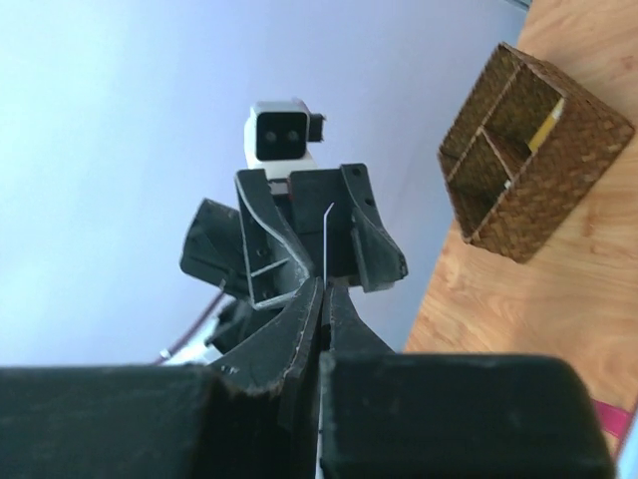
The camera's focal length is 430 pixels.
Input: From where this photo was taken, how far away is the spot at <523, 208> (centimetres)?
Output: around 45.0 centimetres
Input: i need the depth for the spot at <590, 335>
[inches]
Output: around 14.7 inches
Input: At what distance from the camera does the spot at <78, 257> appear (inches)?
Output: around 29.2 inches
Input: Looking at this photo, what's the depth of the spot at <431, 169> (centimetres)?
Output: around 77.7 centimetres
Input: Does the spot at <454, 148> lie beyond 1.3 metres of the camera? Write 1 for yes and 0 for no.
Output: 0
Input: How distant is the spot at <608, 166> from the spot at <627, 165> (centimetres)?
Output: around 2.3 centimetres
